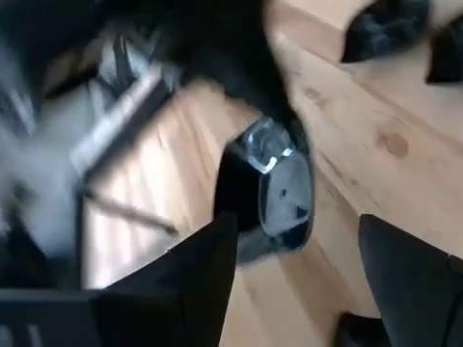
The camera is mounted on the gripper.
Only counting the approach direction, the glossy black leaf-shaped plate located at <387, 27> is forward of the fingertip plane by 263 millimetres.
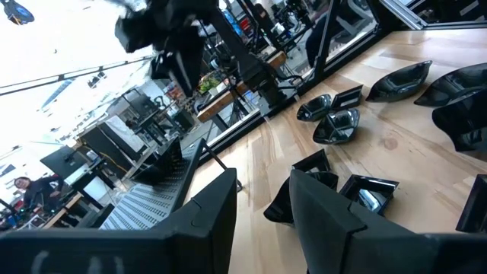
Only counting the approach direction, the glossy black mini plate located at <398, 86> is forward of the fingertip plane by 311 millimetres.
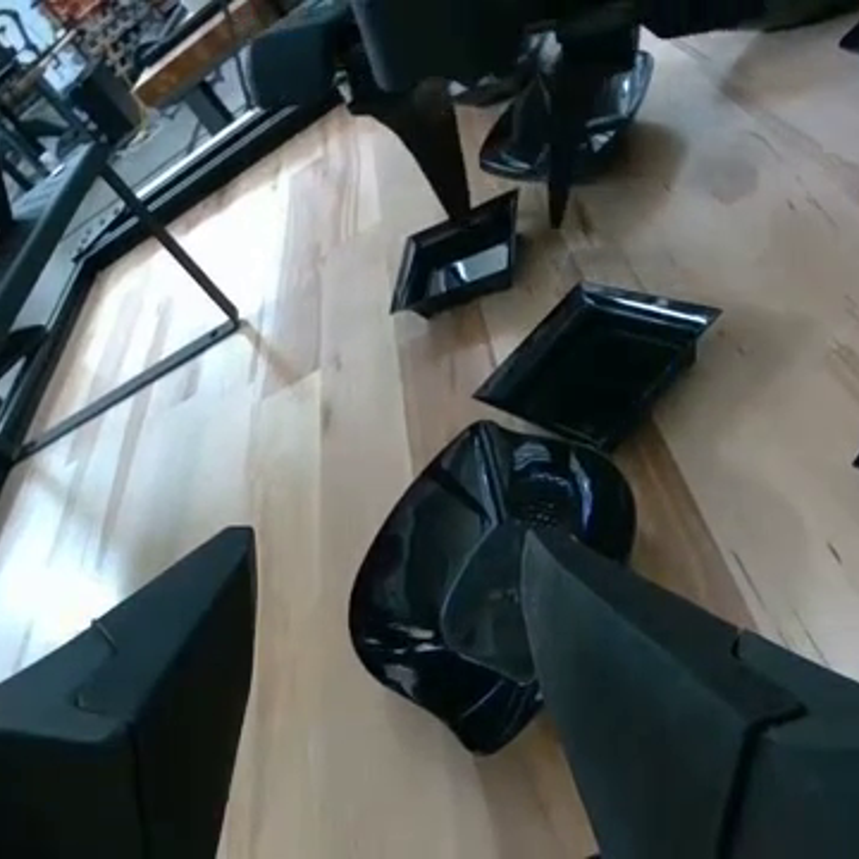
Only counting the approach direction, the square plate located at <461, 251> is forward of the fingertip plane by 285 millimetres.
